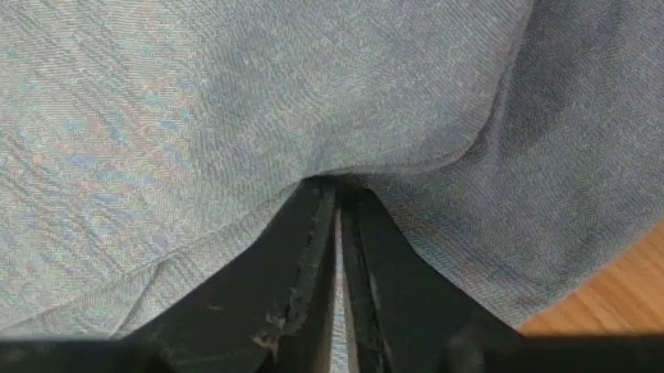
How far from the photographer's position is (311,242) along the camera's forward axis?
0.114 metres

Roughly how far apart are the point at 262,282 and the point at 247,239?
0.207 ft

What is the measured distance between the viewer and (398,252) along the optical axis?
0.353ft

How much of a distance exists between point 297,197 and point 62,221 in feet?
0.207

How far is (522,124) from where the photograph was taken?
13.4 centimetres

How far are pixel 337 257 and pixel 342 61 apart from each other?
32 mm

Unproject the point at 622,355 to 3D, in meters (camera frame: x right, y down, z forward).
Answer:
(0.012, 0.007, 0.035)

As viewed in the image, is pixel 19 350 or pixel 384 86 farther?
pixel 384 86

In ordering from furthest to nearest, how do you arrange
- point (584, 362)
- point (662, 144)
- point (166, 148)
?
point (166, 148)
point (662, 144)
point (584, 362)

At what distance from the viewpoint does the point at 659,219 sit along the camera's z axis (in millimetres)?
135

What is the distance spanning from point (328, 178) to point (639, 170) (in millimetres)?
52

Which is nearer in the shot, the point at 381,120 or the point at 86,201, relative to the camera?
the point at 381,120

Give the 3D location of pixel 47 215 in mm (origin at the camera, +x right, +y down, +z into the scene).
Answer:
(-58, 6, 172)

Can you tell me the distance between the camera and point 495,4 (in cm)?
11.9

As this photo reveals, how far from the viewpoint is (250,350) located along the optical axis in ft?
0.250

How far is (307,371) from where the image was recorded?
0.107 m

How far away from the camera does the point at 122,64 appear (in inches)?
5.83

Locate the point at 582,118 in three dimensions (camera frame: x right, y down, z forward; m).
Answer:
(0.040, -0.011, 0.131)

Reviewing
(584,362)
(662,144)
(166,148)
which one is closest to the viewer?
(584,362)

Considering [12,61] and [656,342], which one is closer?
[656,342]

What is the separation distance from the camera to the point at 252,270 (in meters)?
0.101
